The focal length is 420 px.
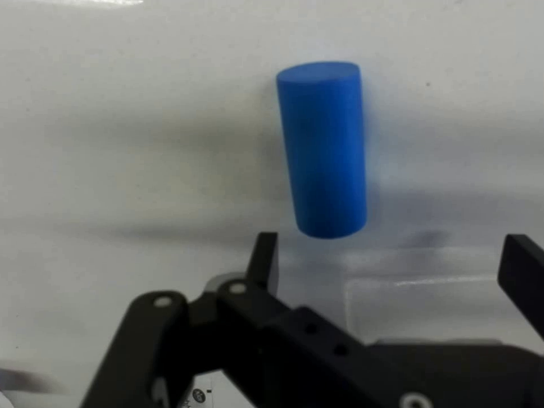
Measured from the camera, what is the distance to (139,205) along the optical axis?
0.188m

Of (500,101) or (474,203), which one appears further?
(474,203)

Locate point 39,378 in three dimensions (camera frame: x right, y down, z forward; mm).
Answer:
(-132, 100, 252)

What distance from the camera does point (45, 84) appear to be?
0.165 meters

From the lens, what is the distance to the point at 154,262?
204 mm

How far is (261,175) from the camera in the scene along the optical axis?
177 millimetres

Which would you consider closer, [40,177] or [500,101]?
[500,101]

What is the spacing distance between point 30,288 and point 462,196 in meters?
0.210

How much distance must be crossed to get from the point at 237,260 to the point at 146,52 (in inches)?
3.86

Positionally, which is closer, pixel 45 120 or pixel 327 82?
pixel 327 82

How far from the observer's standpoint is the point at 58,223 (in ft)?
0.643

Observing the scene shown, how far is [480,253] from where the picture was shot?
19.0 cm

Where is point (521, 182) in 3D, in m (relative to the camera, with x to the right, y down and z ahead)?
(0.107, -0.009, 0.170)

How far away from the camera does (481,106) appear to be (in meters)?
0.155

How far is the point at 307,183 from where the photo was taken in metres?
0.146

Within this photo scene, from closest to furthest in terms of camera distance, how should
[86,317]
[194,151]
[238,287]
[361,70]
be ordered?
[238,287] → [361,70] → [194,151] → [86,317]

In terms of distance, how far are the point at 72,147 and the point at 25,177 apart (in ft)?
0.089

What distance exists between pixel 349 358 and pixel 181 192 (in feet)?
0.400

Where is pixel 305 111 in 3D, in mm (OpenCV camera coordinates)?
(11, -30, 132)

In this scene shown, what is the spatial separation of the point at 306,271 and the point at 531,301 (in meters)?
0.099

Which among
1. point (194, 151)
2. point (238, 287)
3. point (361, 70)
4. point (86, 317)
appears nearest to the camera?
point (238, 287)

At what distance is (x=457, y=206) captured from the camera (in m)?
0.178

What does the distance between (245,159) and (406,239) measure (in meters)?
0.083
